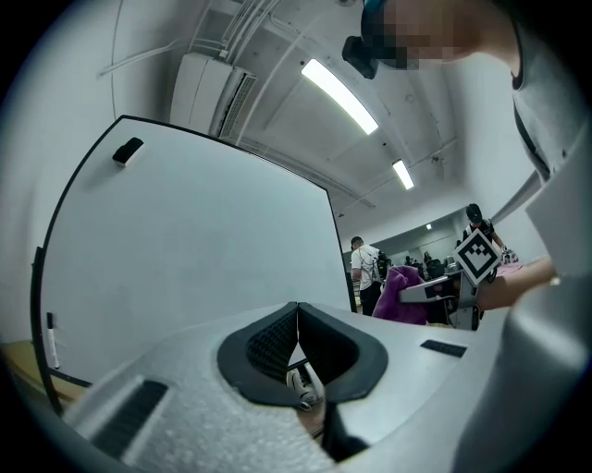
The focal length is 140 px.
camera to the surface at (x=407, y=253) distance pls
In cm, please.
414.8 cm.
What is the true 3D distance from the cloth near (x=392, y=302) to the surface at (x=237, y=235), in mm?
435 mm.
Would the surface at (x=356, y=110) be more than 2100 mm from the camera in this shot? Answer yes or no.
No.
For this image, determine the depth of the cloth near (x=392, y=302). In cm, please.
20.5 cm.
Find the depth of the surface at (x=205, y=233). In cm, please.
36.1 cm.
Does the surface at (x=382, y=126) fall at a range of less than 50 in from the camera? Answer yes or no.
No.
